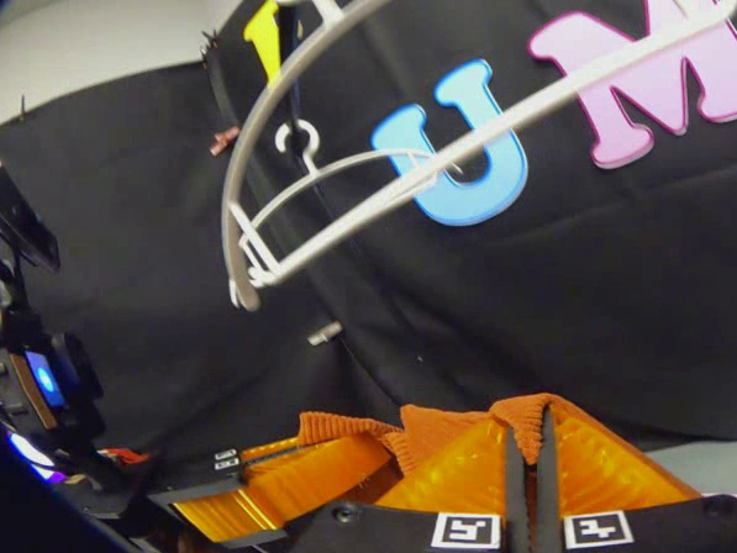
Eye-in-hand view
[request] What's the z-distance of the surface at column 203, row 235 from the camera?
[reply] About 126.2 centimetres
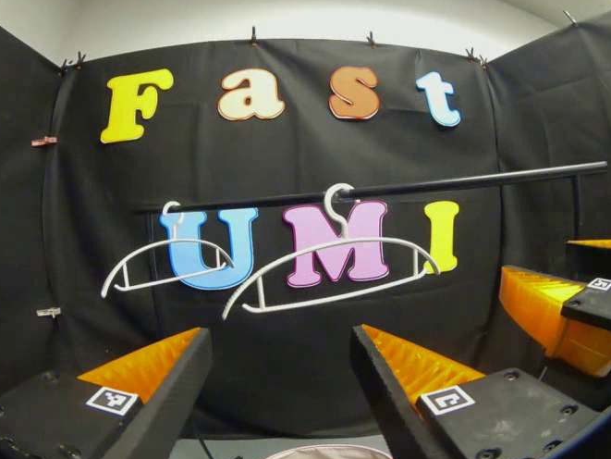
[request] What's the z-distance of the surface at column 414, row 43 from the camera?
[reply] About 107.4 centimetres
